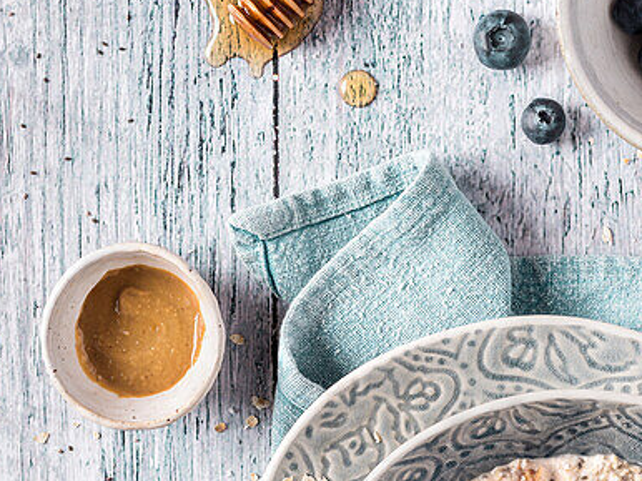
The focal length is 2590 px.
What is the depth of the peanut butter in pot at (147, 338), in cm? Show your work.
Endpoints: (140, 265), (140, 396)
Actual size ≈ 4.6 cm
Apparent size = 396 − 265 = 131 px
Distance = focal length × actual size ÷ apparent size = 2590 × 4.6 ÷ 131 = 90.9 cm
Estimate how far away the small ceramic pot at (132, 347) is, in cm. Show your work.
Endpoints: (41, 338), (226, 338)
Actual size ≈ 6.4 cm
Apparent size = 226 − 41 = 185 px
Distance = focal length × actual size ÷ apparent size = 2590 × 6.4 ÷ 185 = 89.6 cm
